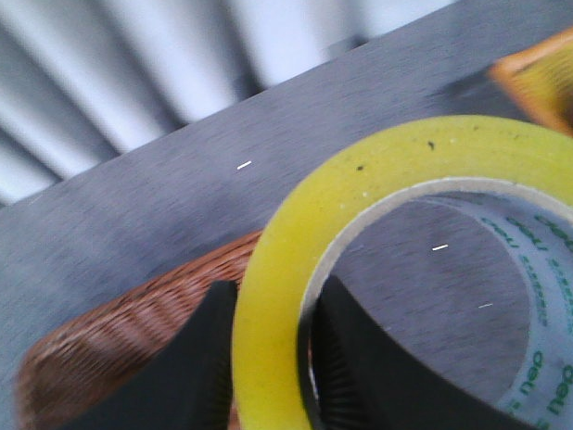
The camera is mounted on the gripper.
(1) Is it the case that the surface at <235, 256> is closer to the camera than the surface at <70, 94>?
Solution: yes
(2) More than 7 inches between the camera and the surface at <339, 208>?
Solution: no
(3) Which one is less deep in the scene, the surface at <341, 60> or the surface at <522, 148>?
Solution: the surface at <522, 148>
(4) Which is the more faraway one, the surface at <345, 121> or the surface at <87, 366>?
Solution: the surface at <345, 121>
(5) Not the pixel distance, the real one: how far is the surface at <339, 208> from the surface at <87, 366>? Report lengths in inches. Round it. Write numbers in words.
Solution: fourteen inches
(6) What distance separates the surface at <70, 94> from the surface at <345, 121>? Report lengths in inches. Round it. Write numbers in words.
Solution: eleven inches
